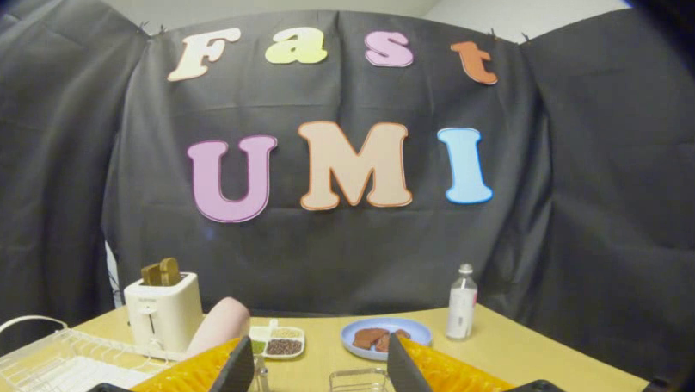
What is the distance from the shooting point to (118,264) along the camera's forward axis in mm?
698

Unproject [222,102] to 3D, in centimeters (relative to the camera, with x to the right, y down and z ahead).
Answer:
(-42.8, -39.0, 87.7)

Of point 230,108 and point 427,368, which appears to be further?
point 230,108

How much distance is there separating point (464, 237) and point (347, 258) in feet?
1.415

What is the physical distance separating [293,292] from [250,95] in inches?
31.20

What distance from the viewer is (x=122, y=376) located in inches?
10.24

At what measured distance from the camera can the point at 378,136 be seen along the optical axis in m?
0.956

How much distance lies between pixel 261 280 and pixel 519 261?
3.186ft

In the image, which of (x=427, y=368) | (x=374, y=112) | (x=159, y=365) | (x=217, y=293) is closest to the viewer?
(x=427, y=368)

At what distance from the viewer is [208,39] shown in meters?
0.910

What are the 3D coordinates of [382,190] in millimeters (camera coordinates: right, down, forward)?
(116, -21, 934)

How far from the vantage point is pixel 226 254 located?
0.827 m

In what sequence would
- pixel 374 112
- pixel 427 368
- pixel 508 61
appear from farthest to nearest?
1. pixel 508 61
2. pixel 374 112
3. pixel 427 368

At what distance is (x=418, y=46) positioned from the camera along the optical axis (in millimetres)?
1046

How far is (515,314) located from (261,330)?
3.187ft

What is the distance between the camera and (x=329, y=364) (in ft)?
1.486

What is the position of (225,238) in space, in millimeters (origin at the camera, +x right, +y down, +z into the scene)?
(-389, 147, 833)

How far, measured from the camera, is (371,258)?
2.956 ft

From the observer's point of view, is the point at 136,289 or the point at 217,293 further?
the point at 217,293

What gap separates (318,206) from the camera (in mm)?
895

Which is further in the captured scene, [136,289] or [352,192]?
[352,192]

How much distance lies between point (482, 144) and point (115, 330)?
54.40 inches

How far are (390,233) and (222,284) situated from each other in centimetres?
59.5
